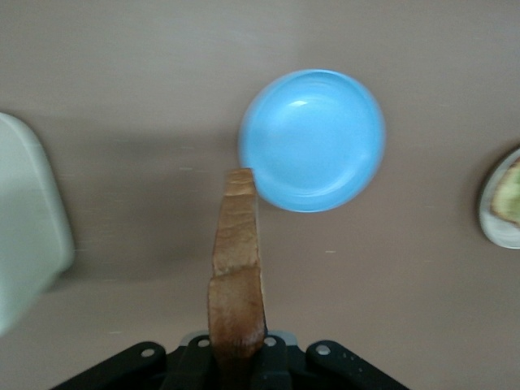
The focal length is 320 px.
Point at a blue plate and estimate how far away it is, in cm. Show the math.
Pixel: (311, 142)
Opposite edges: (311, 70), (311, 211)
Size in the image = 211 - 70 = 141 px
Real size ≈ 19.8 cm
Depth = focal length · real size / size in the image = 320 · 19.8 / 141 = 44.9 cm
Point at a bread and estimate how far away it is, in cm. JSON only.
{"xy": [506, 197], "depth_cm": 50.7}
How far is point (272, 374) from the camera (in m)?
0.091
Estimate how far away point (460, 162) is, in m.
0.510
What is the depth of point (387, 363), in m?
0.640
